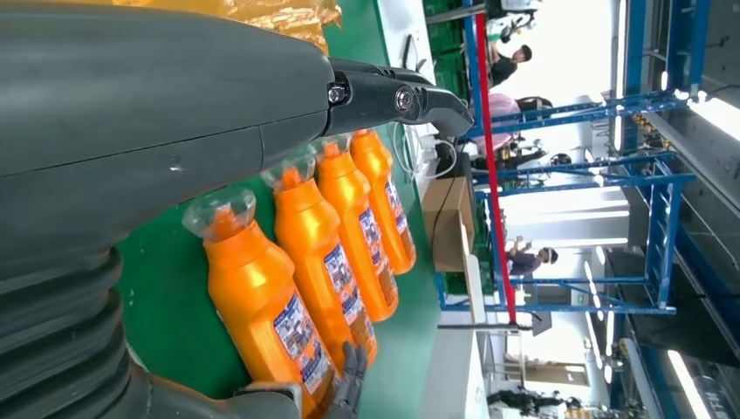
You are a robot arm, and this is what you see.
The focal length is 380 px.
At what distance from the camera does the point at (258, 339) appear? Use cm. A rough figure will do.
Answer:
About 34 centimeters
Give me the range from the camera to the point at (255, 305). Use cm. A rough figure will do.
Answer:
About 33 centimeters
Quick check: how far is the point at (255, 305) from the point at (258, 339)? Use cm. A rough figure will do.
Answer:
About 3 centimeters
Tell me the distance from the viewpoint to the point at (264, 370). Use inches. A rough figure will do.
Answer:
About 14 inches
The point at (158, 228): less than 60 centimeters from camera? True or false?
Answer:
True
